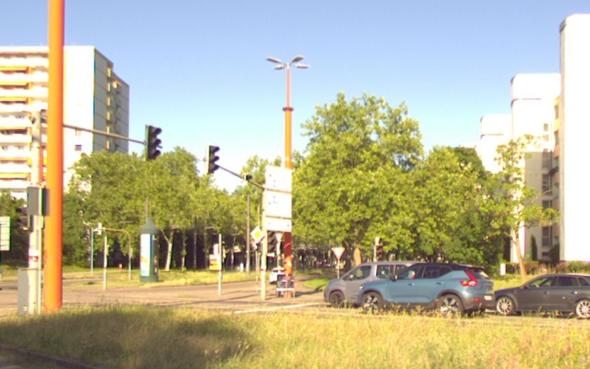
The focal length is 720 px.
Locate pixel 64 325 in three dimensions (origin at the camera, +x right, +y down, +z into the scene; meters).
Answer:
(-4.12, 2.48, 13.07)

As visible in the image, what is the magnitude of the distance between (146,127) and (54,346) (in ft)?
51.4

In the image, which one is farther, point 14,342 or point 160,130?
point 160,130

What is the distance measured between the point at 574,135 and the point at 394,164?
14.8 metres

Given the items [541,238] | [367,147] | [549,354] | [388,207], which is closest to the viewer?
[549,354]

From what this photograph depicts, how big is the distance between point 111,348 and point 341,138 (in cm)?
5118

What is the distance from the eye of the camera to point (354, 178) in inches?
2379

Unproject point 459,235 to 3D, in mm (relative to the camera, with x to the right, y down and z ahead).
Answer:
(12263, 3711, 53229)

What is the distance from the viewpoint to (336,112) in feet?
201

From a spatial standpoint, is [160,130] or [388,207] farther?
[388,207]

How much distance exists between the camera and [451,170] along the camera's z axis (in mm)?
61599

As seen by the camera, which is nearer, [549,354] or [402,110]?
[549,354]

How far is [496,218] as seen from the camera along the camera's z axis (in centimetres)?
4496

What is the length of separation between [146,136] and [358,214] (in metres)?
34.1

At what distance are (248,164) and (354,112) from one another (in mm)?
18558

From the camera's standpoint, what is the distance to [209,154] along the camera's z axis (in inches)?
1159

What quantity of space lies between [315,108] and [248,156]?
1705cm

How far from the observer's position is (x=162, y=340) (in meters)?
9.91

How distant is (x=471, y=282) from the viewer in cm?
2034

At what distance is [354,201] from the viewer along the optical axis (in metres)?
60.4

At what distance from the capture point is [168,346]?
9.00 metres

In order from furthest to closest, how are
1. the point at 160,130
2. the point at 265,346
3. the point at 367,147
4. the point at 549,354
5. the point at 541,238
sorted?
1. the point at 541,238
2. the point at 367,147
3. the point at 160,130
4. the point at 265,346
5. the point at 549,354

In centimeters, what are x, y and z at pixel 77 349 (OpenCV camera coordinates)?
(-299, 220, 996)
